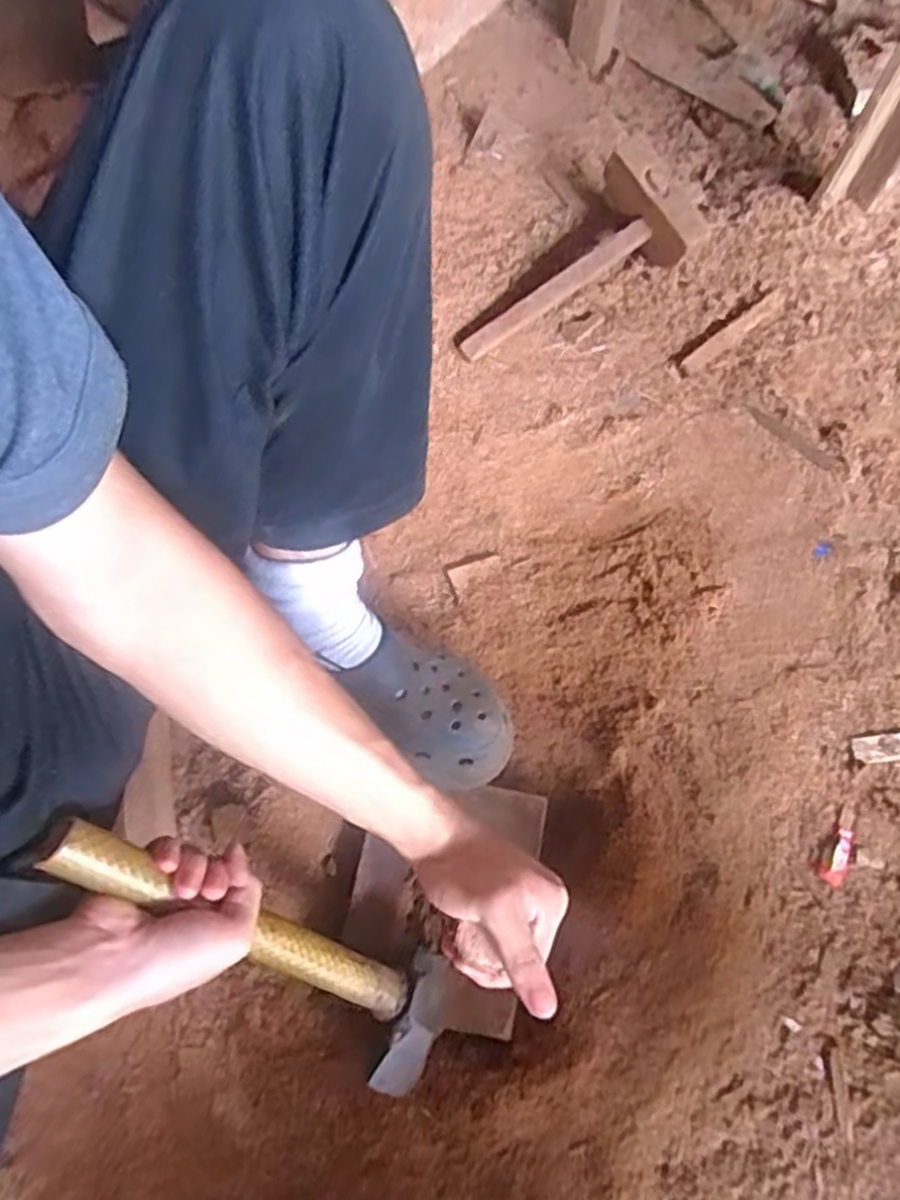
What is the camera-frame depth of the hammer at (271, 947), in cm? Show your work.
Edges: (67, 821), (427, 1058)
Physical size across the line of sight: about 25.6 cm
Apparent size = sqrt((427 - 67)^2 + (1058 - 821)^2) = 431 px
Focal length: about 750 px
Depth = focal length * physical size / apparent size = 750 * 25.6 / 431 = 44.5 cm
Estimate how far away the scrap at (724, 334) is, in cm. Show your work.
Edges: (680, 373), (783, 295)
Physical size across the line of sight: about 13.5 cm
Apparent size = sqrt((783 - 680)^2 + (373 - 295)^2) = 129 px
Depth = focal length * physical size / apparent size = 750 * 13.5 / 129 = 78.5 cm
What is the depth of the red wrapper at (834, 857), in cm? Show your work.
Edges: (849, 828), (830, 886)
Physical size across the line of sight: about 5.0 cm
Apparent size = sqrt((849 - 830)^2 + (886 - 828)^2) = 61 px
Depth = focal length * physical size / apparent size = 750 * 5.0 / 61 = 61.5 cm
